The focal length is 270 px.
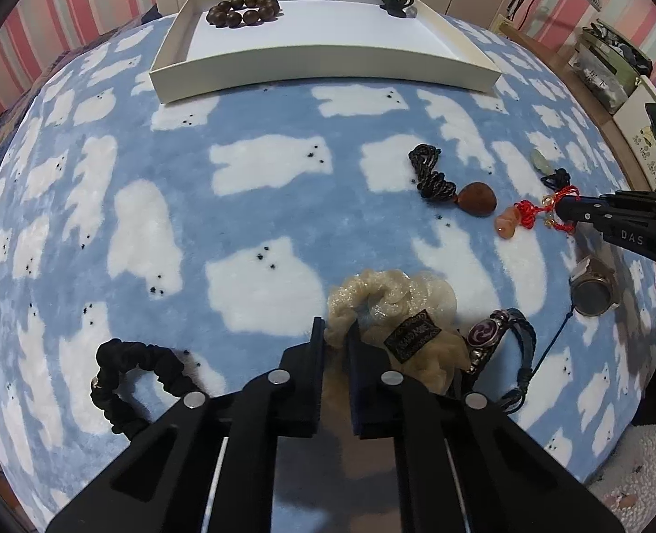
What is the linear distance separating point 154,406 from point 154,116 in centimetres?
20.2

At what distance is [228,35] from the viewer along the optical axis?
0.199 meters

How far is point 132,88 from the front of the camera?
0.164 m

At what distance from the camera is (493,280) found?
0.152 m

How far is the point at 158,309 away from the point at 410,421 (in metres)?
0.129

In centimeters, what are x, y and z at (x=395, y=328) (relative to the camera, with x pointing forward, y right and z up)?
(12.2, 3.1, -2.9)

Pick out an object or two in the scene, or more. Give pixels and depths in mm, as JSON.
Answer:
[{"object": "polar-bear blanket", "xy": [264, 225], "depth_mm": 144}, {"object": "beige scrunchie", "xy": [393, 299], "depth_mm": 118}, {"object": "white tray", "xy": [326, 72], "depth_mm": 179}]

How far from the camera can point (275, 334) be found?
0.128 metres

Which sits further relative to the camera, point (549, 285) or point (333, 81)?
point (333, 81)

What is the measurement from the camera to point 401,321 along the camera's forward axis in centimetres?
12.1

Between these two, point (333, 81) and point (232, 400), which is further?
point (333, 81)

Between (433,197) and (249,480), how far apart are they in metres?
0.164

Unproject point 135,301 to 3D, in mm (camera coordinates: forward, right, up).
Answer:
(122, -106, -20)

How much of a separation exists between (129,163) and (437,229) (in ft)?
0.702

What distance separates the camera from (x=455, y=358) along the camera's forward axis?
0.372ft

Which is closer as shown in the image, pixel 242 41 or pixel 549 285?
pixel 549 285

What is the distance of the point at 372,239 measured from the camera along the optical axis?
0.489 feet

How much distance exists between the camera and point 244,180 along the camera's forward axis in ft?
0.493
